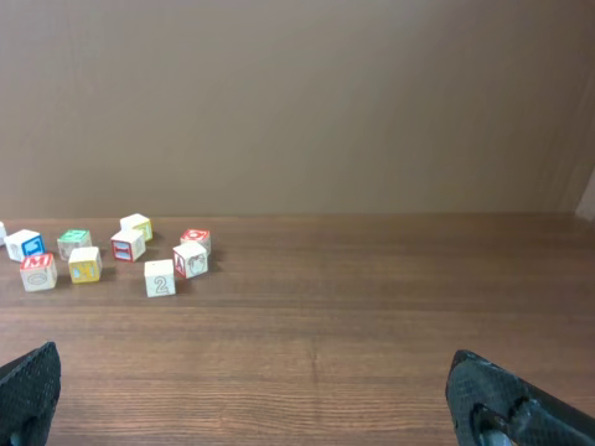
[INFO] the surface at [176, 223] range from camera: 59.2 centimeters.
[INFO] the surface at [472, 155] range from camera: 64.1 centimeters.
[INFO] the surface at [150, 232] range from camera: 54.0 centimeters.
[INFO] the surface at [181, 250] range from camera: 45.7 centimeters.
